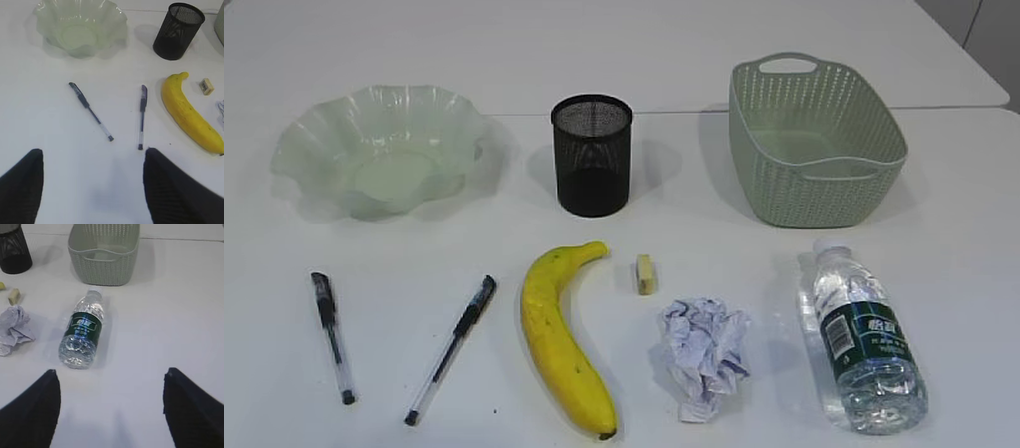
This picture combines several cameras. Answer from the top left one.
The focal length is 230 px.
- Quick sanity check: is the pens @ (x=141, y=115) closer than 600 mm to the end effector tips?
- Yes.
